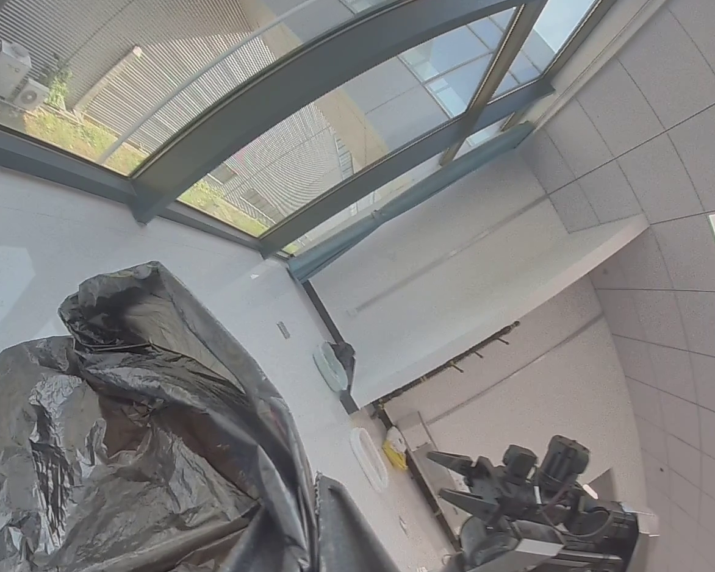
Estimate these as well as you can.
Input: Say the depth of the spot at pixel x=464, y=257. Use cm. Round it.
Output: ~333 cm
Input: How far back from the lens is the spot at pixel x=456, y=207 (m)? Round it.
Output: ~3.37 m
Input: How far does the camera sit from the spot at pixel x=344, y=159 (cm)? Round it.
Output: ~220 cm
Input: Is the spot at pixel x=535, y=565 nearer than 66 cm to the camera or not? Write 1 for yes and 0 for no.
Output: 1
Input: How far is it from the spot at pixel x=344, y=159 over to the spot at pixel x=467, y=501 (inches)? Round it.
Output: ~86 in
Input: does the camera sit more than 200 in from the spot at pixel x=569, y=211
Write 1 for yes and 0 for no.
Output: 0
